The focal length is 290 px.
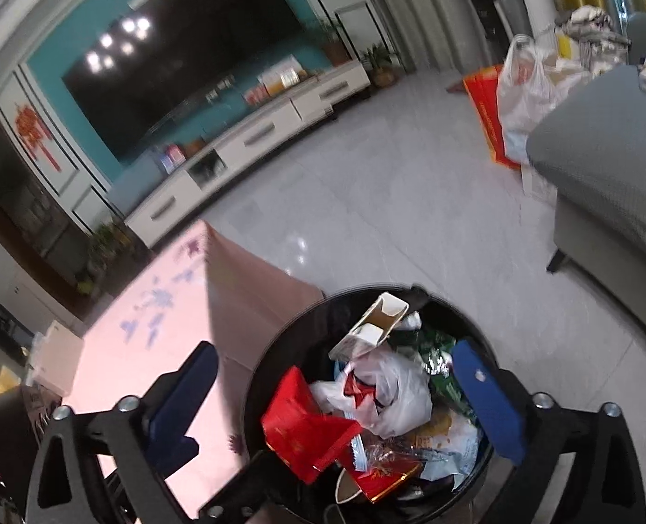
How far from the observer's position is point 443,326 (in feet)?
0.783

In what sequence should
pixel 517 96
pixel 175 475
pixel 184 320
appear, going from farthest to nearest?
pixel 517 96
pixel 184 320
pixel 175 475

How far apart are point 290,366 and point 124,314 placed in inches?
20.12

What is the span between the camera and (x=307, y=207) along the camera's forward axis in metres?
1.288

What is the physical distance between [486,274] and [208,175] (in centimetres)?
180.9

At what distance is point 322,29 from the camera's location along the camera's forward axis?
1.684m

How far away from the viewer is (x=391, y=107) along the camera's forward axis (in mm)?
1662

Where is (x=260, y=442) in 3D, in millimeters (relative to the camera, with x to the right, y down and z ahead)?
(-62, 172, 231)

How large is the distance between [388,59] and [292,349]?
2.529 metres

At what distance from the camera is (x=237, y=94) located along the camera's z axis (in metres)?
1.796

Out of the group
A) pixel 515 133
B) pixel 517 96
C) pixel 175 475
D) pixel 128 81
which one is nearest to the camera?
pixel 175 475

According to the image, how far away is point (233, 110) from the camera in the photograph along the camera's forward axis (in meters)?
1.850

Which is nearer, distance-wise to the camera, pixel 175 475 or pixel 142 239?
pixel 175 475

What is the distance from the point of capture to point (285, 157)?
186.2 centimetres

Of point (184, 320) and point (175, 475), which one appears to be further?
point (184, 320)

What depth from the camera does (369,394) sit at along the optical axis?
0.210 metres

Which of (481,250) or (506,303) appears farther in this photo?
(481,250)

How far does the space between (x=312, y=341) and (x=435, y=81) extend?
86.46 inches

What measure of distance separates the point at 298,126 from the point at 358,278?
1418mm

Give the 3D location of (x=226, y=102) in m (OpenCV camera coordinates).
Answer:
(-0.727, -1.168, 1.795)

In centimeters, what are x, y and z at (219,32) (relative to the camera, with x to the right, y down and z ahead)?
(-77.1, -162.9, 145.9)

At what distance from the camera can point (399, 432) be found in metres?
0.201

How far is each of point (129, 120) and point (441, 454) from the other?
2.372 metres
